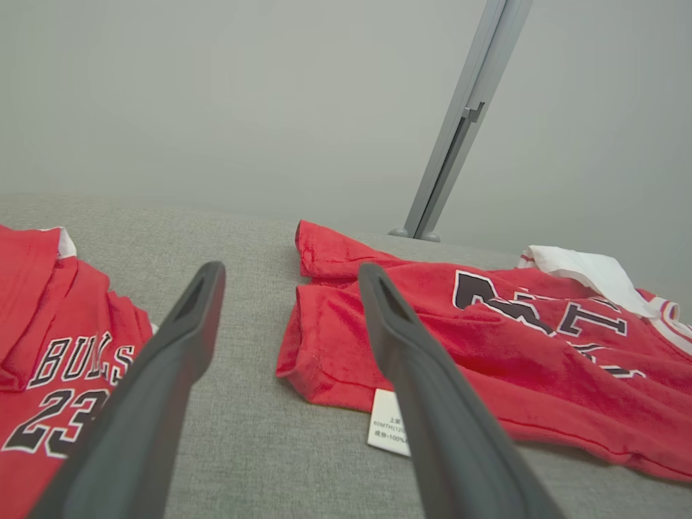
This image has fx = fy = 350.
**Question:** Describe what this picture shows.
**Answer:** Two red garments with black and white lettering lie on a grey surface in front of a pale wall, with two dark gripper fingers reaching in from the bottom.

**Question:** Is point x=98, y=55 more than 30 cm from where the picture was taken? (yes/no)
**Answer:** Yes.

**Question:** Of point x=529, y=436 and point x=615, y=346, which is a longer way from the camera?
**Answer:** The farther one is point x=615, y=346.

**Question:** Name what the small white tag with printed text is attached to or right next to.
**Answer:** the red garment on the right

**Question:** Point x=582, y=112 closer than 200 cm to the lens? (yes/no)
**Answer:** Yes.

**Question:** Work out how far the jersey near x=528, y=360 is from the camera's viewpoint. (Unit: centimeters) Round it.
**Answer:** Roughly 24 cm.

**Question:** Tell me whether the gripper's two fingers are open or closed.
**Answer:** open

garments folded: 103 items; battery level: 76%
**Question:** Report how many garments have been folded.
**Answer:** 103 items

